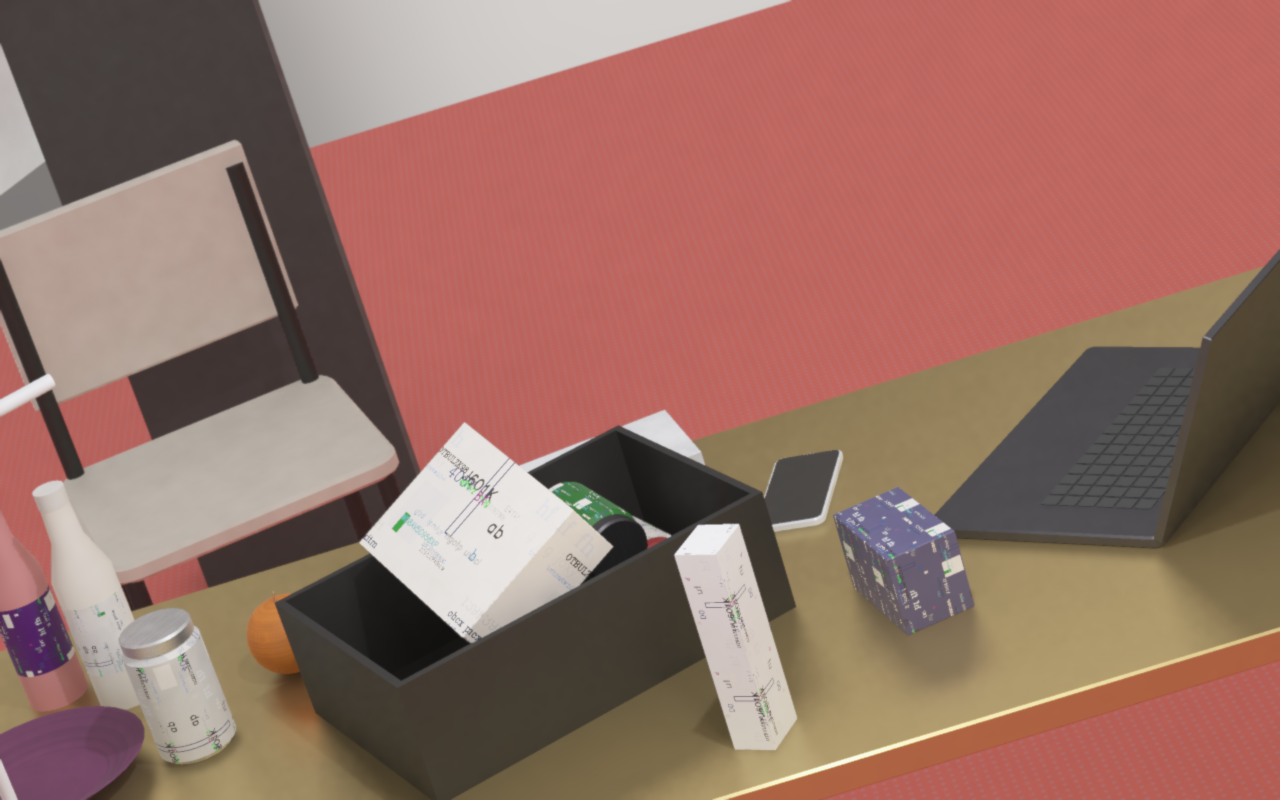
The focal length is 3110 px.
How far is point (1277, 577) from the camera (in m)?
2.617
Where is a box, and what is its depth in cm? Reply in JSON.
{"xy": [904, 560], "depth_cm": 267.9}
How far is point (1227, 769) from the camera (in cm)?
392.6
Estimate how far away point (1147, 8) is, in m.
6.592
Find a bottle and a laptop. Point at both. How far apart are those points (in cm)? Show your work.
Bottle: at (87, 597), depth ≈ 294.9 cm
Laptop: at (1129, 434), depth ≈ 290.3 cm
Offset across the image ≈ 99.4 cm
Depth offset = 294.9 - 290.3 = 4.6 cm
Total distance = √(offset across the image² + depth offset²) = √(99.4² + 4.6²) = 99.5 cm
